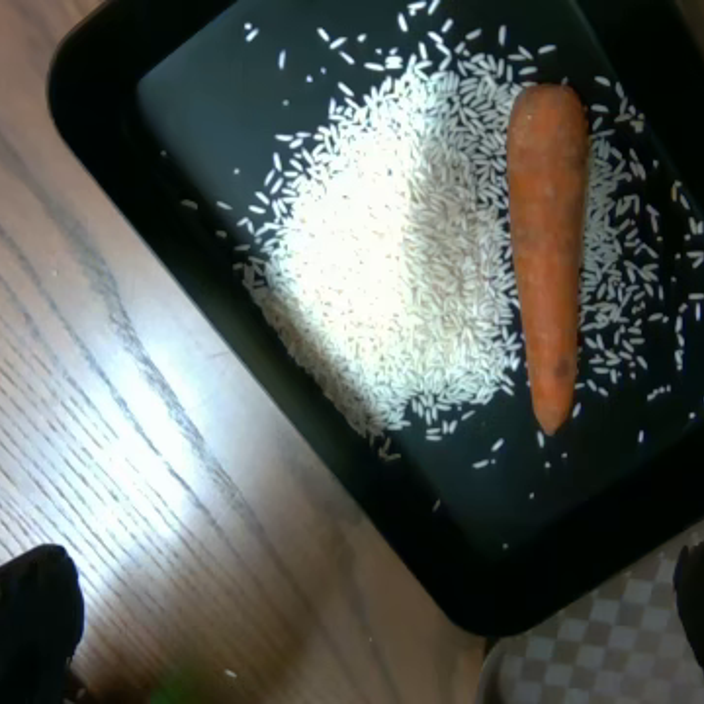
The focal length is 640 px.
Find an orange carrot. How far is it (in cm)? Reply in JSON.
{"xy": [550, 145], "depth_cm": 21.8}
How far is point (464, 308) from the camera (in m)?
0.258
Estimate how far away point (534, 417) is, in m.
0.270
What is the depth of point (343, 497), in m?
0.281
